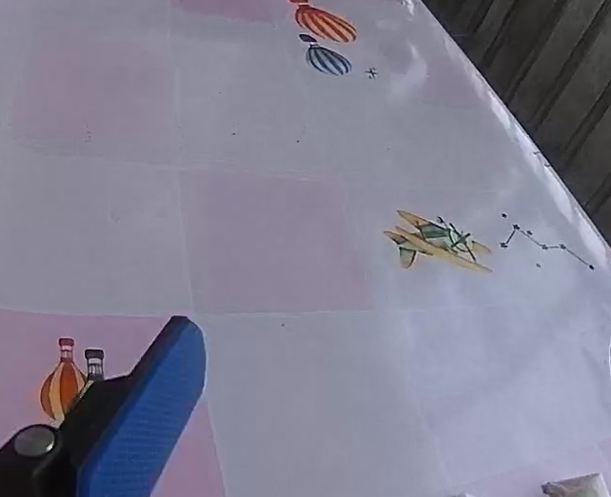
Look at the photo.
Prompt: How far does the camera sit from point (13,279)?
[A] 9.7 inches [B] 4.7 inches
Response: A

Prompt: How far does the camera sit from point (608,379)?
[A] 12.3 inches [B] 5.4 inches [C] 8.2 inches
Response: A

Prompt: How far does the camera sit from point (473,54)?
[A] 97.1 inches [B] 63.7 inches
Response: B

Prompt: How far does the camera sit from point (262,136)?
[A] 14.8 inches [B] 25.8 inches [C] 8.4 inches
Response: A

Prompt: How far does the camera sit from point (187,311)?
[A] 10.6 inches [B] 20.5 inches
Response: A

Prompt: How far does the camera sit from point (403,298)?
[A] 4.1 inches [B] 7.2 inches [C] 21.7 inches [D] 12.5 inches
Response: D

